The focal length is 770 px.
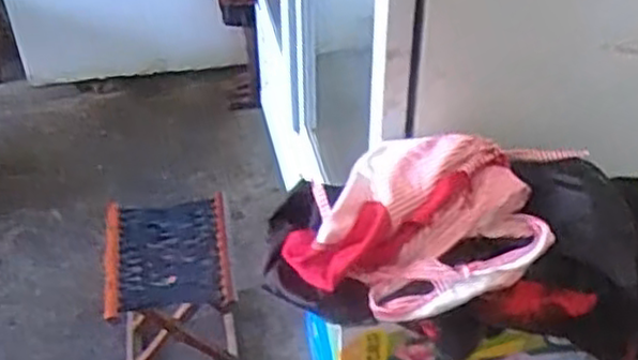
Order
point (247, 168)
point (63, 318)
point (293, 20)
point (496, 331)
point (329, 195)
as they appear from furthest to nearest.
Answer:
point (247, 168)
point (293, 20)
point (63, 318)
point (329, 195)
point (496, 331)

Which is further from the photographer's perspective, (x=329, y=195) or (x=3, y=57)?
(x=3, y=57)

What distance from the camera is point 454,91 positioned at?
101.5 cm

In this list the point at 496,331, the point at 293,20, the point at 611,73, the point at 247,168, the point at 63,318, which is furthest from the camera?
the point at 247,168

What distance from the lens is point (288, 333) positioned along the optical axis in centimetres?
175.1

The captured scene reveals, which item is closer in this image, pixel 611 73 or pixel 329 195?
pixel 329 195

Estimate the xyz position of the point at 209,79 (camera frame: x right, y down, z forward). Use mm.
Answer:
(-344, -312, 2405)

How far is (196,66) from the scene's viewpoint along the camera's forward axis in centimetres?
240.1

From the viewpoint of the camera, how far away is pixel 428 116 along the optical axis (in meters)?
1.040

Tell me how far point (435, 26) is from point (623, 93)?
0.984 ft

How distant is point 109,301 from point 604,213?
2.861 ft

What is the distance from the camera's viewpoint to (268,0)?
7.333 feet

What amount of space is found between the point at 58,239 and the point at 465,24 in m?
1.316

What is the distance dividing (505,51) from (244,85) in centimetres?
145.8

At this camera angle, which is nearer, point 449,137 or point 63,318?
point 449,137

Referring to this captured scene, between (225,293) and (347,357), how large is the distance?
58.2cm

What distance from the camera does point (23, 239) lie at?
1.893 m

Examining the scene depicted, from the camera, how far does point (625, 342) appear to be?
34.95 inches

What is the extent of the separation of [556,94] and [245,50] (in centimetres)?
145.3

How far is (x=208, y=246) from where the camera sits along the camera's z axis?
1.509 m

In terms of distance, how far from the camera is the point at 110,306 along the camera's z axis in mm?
1342

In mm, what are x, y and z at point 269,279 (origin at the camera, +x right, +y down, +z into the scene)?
(-57, 114, 873)

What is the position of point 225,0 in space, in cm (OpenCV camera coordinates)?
(-28.1, -53.4, 231.1)
